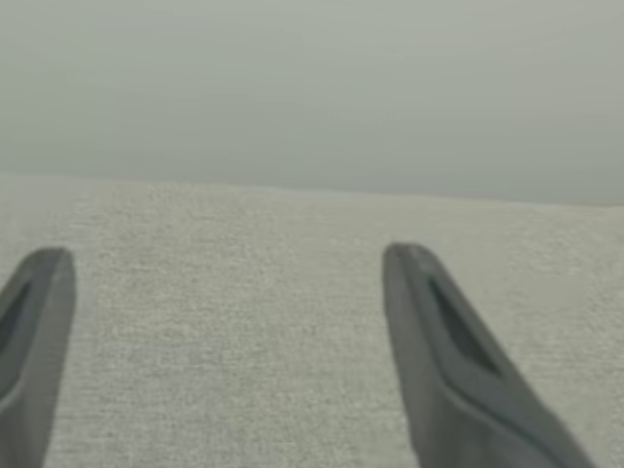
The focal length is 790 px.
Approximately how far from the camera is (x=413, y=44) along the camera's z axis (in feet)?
2.151

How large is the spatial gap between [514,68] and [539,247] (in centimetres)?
29.1

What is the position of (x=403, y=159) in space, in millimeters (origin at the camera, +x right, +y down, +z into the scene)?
(80, -68, 720)

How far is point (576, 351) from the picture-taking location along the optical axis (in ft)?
1.168

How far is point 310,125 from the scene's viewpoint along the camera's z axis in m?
0.682

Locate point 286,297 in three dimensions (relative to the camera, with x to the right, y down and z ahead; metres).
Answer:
(-0.012, 0.027, 0.346)

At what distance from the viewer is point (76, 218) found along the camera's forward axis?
1.222 feet

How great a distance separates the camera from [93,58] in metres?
0.610

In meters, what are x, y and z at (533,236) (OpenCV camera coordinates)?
(0.121, 0.001, 0.458)

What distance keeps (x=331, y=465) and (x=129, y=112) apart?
0.444m

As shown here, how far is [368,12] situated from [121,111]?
0.217m

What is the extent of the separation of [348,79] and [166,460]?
0.463 m

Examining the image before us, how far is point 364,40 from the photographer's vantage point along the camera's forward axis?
64.5 centimetres

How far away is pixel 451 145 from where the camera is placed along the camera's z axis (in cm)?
72.1

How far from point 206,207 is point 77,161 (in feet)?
0.972

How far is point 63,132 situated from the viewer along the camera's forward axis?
0.642 meters

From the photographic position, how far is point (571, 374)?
0.343m
